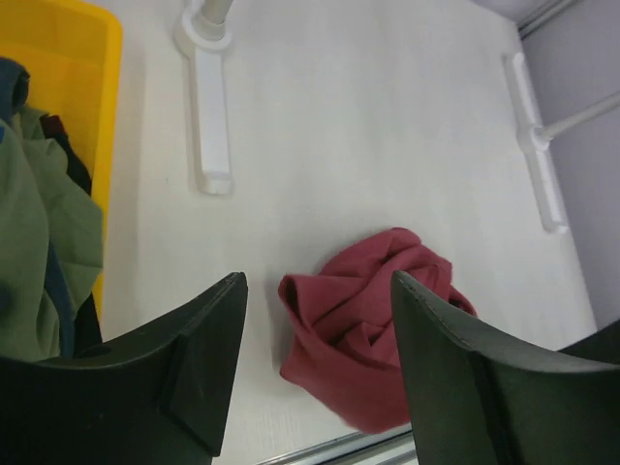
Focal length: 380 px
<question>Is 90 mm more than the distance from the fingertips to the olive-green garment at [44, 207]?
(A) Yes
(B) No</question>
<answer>B</answer>
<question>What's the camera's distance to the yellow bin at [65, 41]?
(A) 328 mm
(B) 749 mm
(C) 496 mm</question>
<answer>A</answer>
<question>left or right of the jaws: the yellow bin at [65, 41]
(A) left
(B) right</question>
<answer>A</answer>
